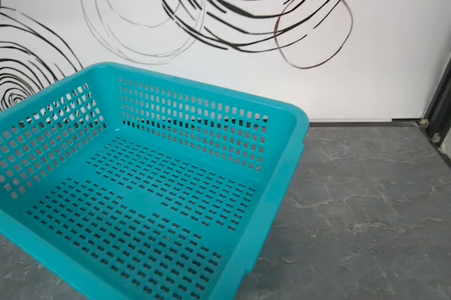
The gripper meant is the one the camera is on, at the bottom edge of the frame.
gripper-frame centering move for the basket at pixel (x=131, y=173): Left: 0.120 meters; down: 0.150 meters
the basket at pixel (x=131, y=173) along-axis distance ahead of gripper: 0.283 meters
